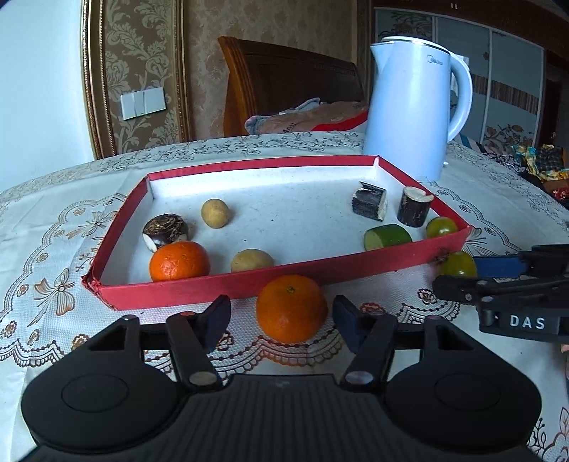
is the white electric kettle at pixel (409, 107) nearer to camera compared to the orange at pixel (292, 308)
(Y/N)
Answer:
N.
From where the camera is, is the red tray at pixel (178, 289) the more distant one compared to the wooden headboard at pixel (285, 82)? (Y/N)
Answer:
N.
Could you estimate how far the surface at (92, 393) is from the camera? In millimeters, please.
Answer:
44 millimeters.
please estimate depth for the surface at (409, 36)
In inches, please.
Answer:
94.8 inches.
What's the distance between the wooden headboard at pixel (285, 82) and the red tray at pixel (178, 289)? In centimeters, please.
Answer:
141.8 centimeters.
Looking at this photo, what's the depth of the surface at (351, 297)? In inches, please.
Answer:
7.3 inches.
